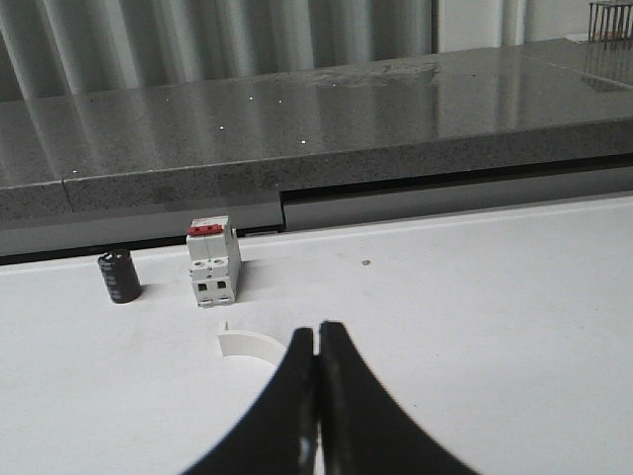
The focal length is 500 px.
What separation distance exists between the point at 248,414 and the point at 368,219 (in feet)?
1.733

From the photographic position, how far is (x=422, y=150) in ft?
1.773

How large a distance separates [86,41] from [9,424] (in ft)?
2.835

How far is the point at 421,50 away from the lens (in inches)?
40.86

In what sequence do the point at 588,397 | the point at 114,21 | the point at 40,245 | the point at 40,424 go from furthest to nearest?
1. the point at 114,21
2. the point at 40,245
3. the point at 40,424
4. the point at 588,397

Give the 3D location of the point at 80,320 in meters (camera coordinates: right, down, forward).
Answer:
(-0.223, 0.078, 0.476)

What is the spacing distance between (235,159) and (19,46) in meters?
0.728

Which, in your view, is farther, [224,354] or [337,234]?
[337,234]

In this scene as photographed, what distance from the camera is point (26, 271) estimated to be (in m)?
0.576

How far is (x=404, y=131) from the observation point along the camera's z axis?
0.580 metres

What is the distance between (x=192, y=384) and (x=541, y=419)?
0.243m

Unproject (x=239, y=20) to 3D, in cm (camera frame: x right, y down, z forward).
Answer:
(-15.1, -42.5, 97.5)

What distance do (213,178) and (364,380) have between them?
0.483 meters

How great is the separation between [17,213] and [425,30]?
82.9cm

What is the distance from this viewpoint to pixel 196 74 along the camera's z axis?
102.9cm

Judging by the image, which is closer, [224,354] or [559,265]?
[224,354]

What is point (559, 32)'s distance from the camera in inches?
43.69

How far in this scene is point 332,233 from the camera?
0.577m

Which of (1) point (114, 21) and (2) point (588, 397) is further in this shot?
(1) point (114, 21)

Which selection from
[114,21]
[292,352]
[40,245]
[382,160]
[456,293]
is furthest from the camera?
[114,21]

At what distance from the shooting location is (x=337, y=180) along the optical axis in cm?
55.3

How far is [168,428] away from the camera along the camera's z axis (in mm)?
347

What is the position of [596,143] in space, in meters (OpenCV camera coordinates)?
(0.303, -0.102, 0.545)
